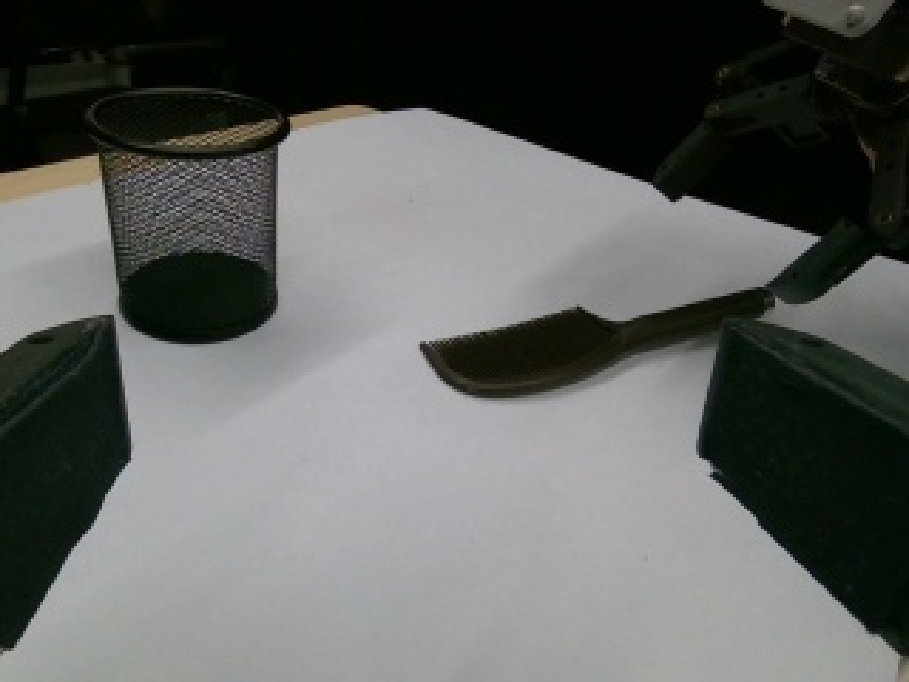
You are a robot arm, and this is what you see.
Q1. Of the comb seen at x=546, y=348 and the cup seen at x=191, y=214, which one is farther from the camera?
A. the cup
B. the comb
A1. B

Q2. Looking at the picture, what's the actual width of the cup seen at x=191, y=214?
A. 7 centimeters
B. 3 centimeters
C. 4 centimeters
D. 2 centimeters
A2. A

Q3. What is the longest dimension of the cup seen at x=191, y=214?
A. 13 centimeters
B. 21 centimeters
A3. A

Q4. Next, the distance between the comb seen at x=546, y=348 and the cup seen at x=191, y=214.
A. 19 centimeters
B. 30 centimeters
C. 49 centimeters
A4. A

